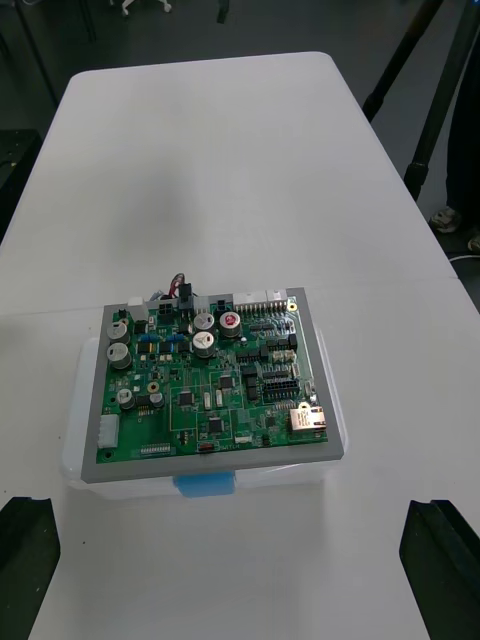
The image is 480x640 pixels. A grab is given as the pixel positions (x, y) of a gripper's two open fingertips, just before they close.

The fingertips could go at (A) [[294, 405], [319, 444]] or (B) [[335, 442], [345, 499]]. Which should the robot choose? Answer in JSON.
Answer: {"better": "A", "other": "misses"}

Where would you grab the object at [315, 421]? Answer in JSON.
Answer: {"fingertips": [[302, 399], [309, 449]]}

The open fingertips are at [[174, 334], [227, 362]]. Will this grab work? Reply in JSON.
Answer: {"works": true}

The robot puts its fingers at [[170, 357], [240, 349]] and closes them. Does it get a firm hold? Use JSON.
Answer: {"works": true}

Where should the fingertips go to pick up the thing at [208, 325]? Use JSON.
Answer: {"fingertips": [[204, 368], [206, 311]]}

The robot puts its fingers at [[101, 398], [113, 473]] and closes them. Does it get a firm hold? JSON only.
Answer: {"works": true}

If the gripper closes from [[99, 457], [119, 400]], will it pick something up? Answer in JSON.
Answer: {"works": false, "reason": "blocked"}

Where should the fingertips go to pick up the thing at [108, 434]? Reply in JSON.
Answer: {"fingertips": [[79, 430], [139, 434]]}

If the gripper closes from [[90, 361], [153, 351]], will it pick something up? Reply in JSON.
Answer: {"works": true}

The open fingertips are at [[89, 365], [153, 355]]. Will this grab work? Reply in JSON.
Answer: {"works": true}

